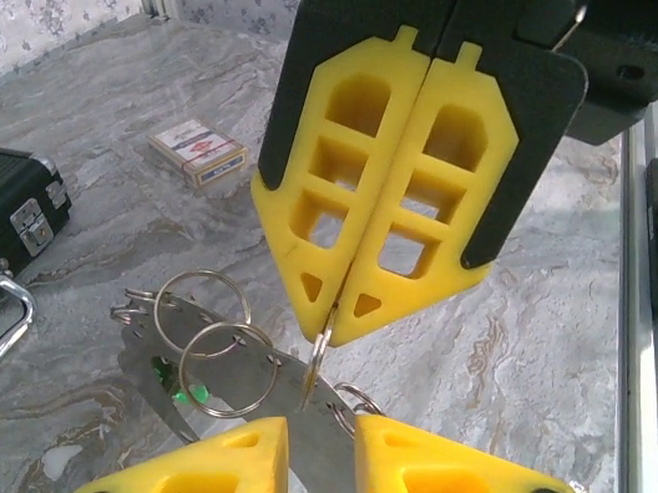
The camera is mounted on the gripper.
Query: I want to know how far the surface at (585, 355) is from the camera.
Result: 12.9 in
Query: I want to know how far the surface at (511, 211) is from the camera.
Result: 3.6 in
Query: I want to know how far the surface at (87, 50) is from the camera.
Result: 26.2 in
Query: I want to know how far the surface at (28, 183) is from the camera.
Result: 14.0 in
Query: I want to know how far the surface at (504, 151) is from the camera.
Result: 3.5 in
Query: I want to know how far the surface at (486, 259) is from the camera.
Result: 3.7 in
